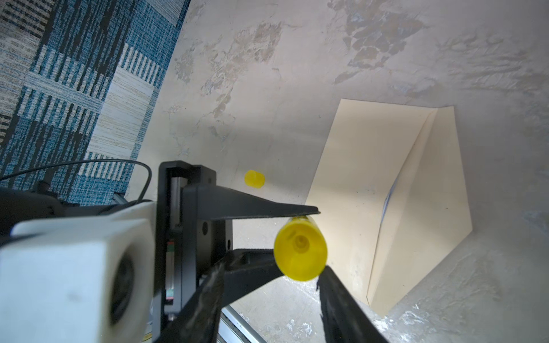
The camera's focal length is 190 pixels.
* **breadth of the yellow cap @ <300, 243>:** 0.023 m.
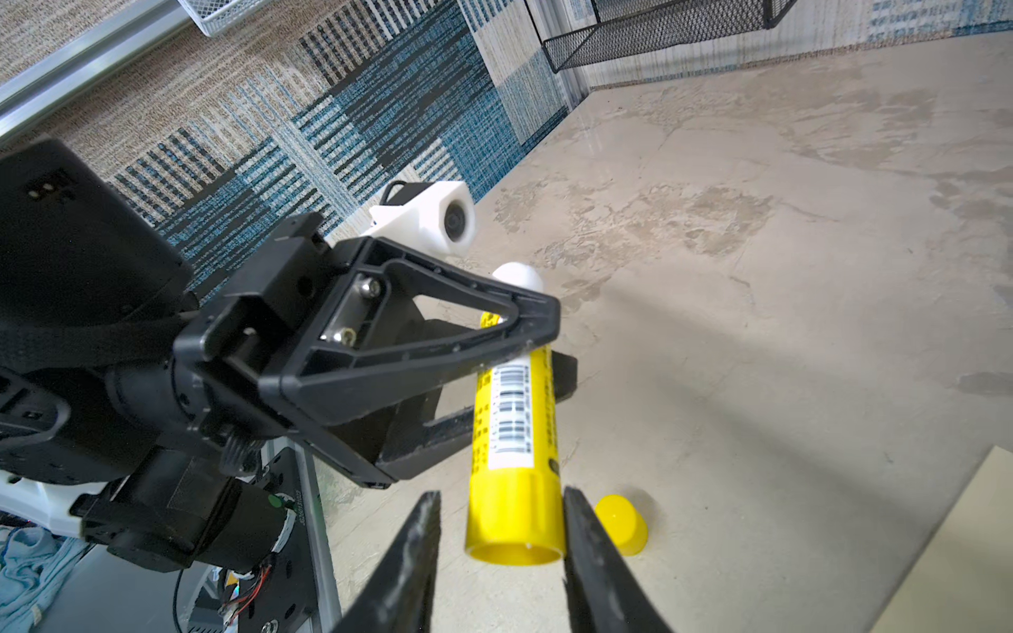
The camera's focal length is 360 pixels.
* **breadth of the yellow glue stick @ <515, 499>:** 0.022 m.
